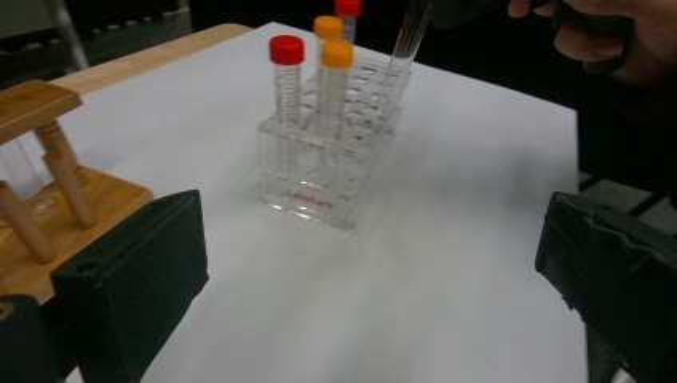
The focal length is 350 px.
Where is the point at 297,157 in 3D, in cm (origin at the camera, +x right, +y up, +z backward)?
(-2.7, 2.4, -24.3)

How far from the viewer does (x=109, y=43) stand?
1.888 meters

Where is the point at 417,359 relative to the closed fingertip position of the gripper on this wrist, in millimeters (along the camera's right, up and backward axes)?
(36, -91, -86)

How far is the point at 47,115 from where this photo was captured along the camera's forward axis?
0.202 metres

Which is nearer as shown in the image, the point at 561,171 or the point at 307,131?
the point at 307,131

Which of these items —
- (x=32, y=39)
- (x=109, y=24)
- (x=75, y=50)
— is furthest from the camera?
(x=109, y=24)

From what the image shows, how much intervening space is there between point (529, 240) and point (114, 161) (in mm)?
355

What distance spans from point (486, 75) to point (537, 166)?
0.633 meters

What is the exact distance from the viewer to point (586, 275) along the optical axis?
7.1cm

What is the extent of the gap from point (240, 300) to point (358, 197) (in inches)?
4.09

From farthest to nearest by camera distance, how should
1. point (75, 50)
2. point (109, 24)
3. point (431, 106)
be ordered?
point (109, 24) > point (75, 50) > point (431, 106)

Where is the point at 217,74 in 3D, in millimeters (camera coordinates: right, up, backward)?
(-152, 150, -440)

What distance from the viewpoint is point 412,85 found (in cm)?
47.2

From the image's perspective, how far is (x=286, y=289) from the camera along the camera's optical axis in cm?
22.4

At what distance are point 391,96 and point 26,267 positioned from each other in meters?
0.275

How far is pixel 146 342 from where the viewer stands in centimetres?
6.4

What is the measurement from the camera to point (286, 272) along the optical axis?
23.3 cm

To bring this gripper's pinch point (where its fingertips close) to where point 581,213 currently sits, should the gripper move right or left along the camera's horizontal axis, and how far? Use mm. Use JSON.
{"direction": "right", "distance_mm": 41}

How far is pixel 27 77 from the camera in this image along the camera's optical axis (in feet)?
4.964

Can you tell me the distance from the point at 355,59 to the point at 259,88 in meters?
0.144

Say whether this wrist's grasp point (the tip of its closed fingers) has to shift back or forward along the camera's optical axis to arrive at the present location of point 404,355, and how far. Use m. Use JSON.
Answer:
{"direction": "forward", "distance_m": 0.087}

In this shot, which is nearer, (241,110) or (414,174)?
(414,174)

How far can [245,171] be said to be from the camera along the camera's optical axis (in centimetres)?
30.6

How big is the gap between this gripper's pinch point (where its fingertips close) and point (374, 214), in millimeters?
172

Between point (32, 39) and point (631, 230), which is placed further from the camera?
point (32, 39)

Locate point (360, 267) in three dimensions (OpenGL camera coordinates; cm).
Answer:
(1.6, -5.3, -24.2)

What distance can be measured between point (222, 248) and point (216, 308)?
1.84 inches
